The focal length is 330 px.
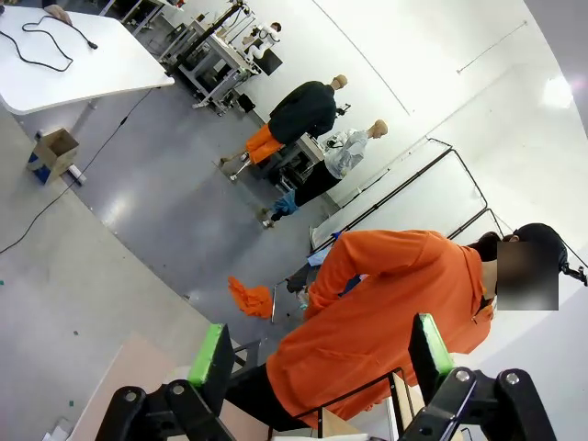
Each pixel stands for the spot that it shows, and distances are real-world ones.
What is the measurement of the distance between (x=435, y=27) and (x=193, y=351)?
17.090ft

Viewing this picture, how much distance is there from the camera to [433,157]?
156.62 inches

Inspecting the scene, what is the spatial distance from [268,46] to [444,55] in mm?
2712

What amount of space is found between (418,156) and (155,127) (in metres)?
3.34

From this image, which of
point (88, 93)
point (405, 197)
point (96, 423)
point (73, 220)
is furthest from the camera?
point (405, 197)

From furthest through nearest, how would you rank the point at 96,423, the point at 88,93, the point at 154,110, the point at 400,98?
the point at 400,98 → the point at 154,110 → the point at 88,93 → the point at 96,423

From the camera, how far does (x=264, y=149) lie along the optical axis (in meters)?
3.53

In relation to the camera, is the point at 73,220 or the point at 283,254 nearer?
the point at 73,220

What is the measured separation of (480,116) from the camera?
4222 millimetres

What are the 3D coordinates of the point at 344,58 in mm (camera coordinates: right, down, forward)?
(775, -2640, 4767)

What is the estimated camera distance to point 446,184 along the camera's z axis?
3597 mm

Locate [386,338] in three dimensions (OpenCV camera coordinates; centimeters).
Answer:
(23.0, 28.4, 78.6)

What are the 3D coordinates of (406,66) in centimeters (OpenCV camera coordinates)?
(174.6, -249.0, 460.7)

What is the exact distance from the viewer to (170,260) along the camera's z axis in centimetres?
210.6

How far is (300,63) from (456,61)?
2.50 meters

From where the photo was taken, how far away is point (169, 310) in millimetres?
1830

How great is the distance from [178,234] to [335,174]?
172.5cm

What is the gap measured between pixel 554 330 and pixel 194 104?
4577 mm

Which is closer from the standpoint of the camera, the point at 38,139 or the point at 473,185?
the point at 38,139

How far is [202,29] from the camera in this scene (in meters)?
3.53

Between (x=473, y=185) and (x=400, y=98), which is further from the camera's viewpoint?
(x=400, y=98)

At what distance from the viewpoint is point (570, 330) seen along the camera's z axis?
5.686 feet

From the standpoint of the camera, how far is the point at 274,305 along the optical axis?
2796mm
